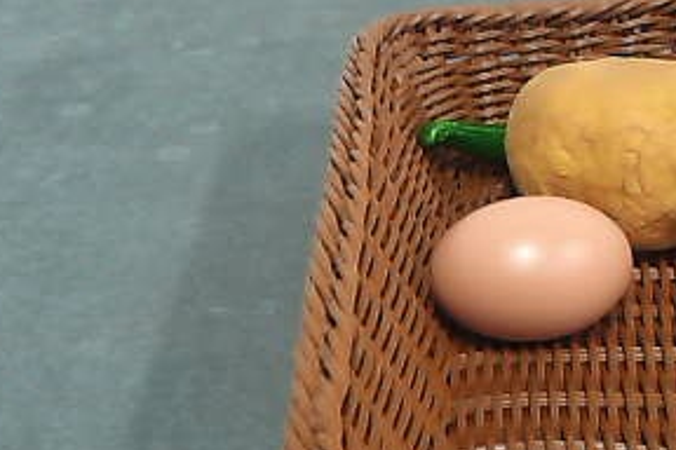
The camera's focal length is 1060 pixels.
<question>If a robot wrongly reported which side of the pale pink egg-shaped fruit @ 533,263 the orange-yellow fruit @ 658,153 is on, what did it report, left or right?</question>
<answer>Left</answer>
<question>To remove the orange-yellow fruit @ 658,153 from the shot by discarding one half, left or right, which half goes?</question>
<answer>Right</answer>
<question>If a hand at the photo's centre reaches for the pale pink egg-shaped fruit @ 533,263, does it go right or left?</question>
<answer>Right</answer>
